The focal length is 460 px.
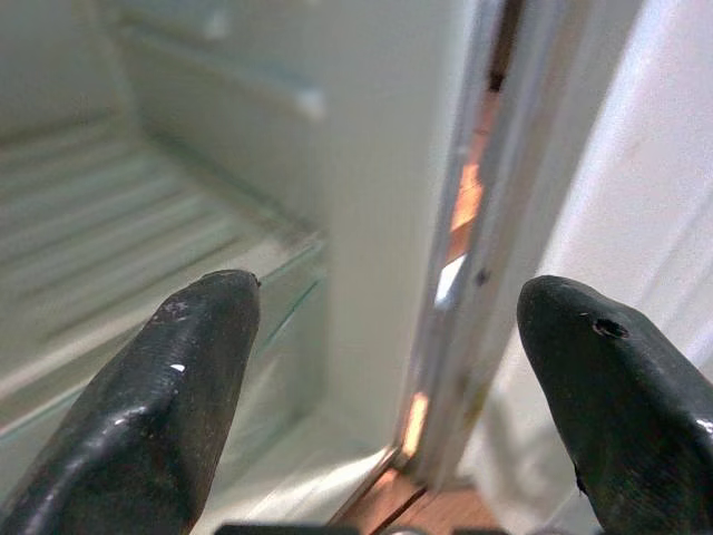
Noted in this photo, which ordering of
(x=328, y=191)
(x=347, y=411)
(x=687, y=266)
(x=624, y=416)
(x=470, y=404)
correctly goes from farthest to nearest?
(x=347, y=411), (x=470, y=404), (x=328, y=191), (x=687, y=266), (x=624, y=416)

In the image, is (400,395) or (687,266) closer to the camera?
(687,266)

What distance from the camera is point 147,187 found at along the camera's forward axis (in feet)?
1.066

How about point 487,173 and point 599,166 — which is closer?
point 599,166

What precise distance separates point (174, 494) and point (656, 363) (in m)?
0.071

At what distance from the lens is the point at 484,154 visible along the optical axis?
0.227 meters

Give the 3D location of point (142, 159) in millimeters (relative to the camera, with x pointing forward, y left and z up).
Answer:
(351, 171, 86)

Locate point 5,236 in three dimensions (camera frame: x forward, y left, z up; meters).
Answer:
(0.275, 0.218, 0.020)

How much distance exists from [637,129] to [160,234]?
10.48 inches

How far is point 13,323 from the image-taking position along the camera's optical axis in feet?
0.752

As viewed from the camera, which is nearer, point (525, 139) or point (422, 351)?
point (525, 139)

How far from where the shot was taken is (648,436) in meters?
0.062

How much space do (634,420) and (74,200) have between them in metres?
0.347

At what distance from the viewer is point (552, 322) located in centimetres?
8.8

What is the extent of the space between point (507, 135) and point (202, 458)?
0.642ft

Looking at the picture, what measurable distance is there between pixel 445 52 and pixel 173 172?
0.227m

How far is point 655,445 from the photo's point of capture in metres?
0.061

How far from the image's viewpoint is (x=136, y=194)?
1.045ft

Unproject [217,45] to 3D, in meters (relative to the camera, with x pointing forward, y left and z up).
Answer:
(0.296, 0.095, 0.148)

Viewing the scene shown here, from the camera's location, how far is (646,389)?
0.205 feet

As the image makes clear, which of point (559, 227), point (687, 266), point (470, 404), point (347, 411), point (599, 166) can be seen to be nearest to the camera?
point (687, 266)

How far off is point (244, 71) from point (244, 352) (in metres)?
0.252

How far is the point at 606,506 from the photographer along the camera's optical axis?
0.071 meters
